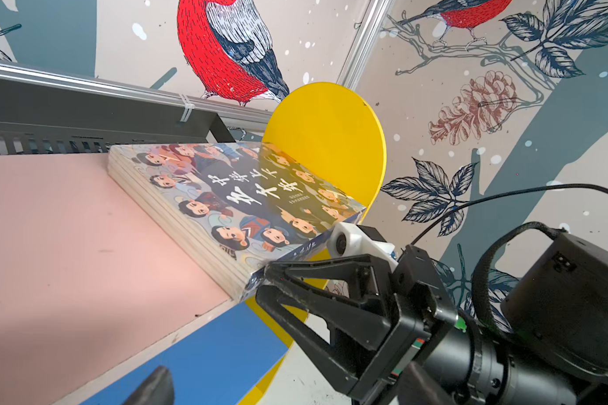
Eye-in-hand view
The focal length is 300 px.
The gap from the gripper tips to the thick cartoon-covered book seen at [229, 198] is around 18.5 cm.
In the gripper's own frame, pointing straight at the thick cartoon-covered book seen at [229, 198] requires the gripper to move down.
